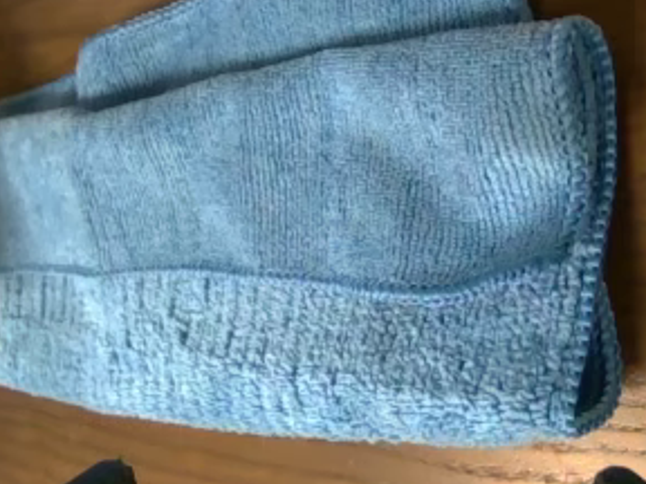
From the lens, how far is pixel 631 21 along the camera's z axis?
5.55 inches

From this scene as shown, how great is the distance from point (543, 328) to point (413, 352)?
0.108 ft

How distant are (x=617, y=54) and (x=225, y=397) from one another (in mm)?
135

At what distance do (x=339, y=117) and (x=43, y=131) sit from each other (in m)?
0.118

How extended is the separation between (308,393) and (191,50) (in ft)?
0.373

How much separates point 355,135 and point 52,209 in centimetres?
13.1

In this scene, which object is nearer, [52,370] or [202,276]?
[202,276]

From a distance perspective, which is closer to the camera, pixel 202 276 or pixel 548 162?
pixel 548 162

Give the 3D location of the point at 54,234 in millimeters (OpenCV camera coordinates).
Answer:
(-94, -3, 262)

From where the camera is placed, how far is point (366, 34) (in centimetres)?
18.1

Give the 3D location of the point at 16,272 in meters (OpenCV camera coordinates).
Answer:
(-0.121, 0.012, 0.295)

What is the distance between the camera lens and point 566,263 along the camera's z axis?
0.447 feet

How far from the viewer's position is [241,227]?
20.0 centimetres

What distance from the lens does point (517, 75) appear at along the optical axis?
133 millimetres

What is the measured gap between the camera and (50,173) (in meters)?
0.248

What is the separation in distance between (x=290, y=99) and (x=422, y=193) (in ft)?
0.149

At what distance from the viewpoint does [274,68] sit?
189 mm

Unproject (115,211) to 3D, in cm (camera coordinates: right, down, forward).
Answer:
(-6.5, -0.9, 23.2)

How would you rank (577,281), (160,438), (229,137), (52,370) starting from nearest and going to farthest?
(577,281) < (229,137) < (160,438) < (52,370)

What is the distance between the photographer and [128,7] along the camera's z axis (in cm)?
25.5

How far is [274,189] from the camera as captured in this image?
0.193 metres

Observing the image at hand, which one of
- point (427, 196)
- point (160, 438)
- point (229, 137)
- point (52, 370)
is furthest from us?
point (52, 370)

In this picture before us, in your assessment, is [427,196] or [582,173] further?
[427,196]
